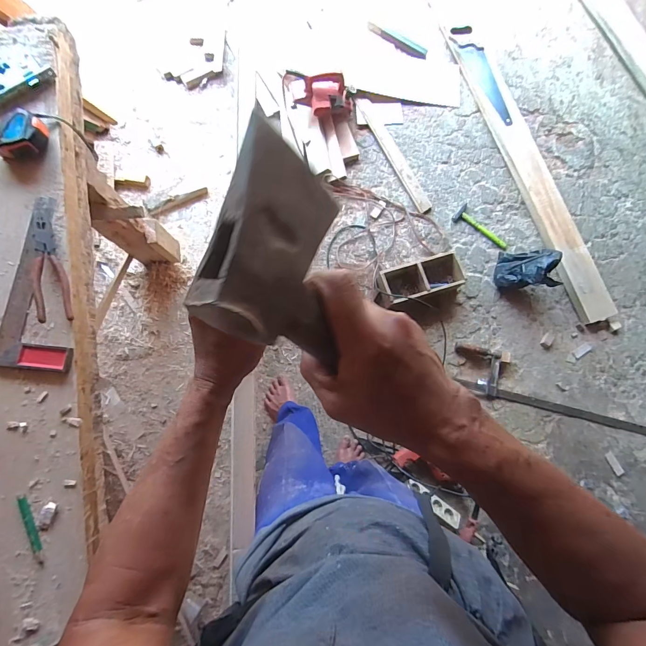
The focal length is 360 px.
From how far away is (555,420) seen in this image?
1.278 metres

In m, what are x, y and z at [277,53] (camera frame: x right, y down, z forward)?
(-0.191, -1.136, 1.513)

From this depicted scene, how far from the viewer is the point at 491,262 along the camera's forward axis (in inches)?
54.52

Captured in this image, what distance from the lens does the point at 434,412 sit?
0.770ft

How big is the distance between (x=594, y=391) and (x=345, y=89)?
145.0 centimetres

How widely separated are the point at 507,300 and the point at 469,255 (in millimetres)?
222

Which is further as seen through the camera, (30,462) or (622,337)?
(622,337)

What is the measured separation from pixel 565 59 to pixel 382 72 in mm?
801

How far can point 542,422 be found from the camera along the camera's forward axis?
1280 mm

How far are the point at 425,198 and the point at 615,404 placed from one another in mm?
1028

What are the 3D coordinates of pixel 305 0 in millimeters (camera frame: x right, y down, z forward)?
(-74, -1397, 1557)

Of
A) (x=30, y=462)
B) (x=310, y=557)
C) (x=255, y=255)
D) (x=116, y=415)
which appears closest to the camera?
(x=255, y=255)

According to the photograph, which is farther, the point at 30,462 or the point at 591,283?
the point at 591,283

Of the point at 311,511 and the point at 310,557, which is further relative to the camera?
the point at 311,511

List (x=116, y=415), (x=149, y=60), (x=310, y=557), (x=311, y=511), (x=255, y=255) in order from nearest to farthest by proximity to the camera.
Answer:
(x=255, y=255) < (x=310, y=557) < (x=311, y=511) < (x=116, y=415) < (x=149, y=60)

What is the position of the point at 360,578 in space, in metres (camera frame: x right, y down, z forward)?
(0.032, 0.221, 0.311)

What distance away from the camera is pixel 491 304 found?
1365 mm

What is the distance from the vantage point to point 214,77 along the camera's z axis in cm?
149.3

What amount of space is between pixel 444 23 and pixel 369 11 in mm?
322

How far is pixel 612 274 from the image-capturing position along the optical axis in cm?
139.6

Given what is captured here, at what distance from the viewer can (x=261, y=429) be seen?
1.262 meters

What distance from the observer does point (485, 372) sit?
4.276 ft

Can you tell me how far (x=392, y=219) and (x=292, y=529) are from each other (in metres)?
1.184
